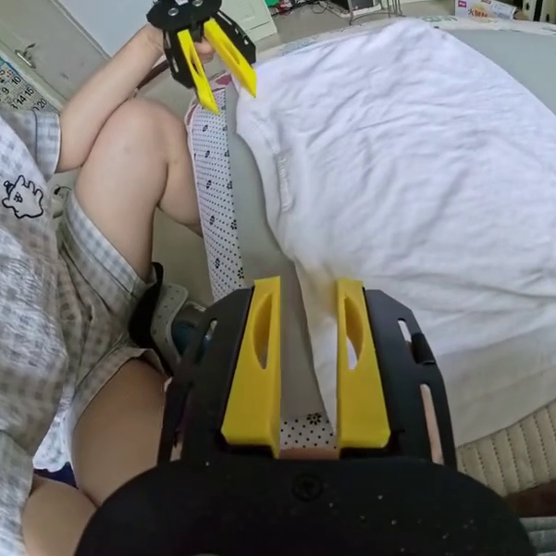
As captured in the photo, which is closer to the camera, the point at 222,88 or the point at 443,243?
the point at 443,243

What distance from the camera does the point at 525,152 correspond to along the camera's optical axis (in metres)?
0.166

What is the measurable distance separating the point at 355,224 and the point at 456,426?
0.179 meters

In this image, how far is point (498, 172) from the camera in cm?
17.2

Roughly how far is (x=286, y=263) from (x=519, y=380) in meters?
0.212

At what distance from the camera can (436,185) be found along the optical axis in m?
0.191

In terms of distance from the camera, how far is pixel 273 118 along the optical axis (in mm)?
280

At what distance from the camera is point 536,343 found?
0.129 metres

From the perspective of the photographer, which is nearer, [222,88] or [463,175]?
[463,175]

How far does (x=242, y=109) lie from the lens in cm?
30.4

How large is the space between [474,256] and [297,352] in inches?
6.32

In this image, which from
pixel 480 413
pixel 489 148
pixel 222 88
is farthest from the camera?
pixel 222 88

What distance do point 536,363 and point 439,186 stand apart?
0.544 ft

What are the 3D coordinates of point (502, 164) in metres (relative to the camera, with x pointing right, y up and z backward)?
(0.205, 0.110, -0.172)

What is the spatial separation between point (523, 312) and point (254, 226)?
9.57 inches

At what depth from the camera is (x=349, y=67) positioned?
0.279 metres

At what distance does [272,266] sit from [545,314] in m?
0.232

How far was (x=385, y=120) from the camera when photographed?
0.754 ft

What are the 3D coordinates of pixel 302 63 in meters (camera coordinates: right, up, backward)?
(0.026, 0.312, -0.308)

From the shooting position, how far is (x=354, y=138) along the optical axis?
23.4 cm

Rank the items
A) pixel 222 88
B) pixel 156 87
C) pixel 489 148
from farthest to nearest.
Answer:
pixel 156 87
pixel 222 88
pixel 489 148

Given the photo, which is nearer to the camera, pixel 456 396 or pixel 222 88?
pixel 456 396

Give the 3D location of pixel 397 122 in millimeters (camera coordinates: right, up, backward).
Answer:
(118, 162, -225)
